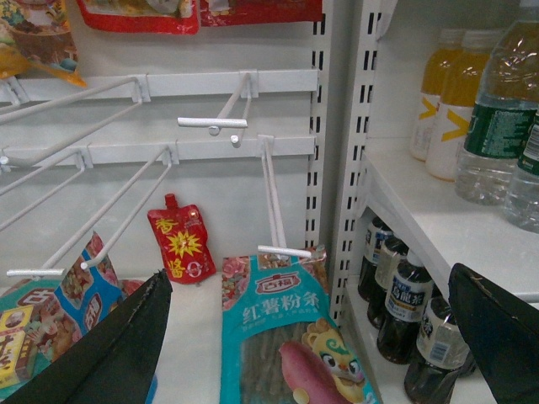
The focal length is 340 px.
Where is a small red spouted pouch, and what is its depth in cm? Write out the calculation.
Location: (181, 244)
Edge pixels: (159, 246), (206, 230)
Apparent size = sqrt((206 - 159)^2 + (246 - 230)^2) = 50 px
Physical size: about 9.0 cm
Distance from the camera = focal length * physical size / apparent size = 340 * 9.0 / 50 = 61.2 cm
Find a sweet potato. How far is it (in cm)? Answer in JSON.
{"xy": [286, 345], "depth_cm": 46.1}
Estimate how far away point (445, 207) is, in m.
0.403
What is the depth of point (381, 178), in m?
0.480
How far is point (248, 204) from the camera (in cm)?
60.5
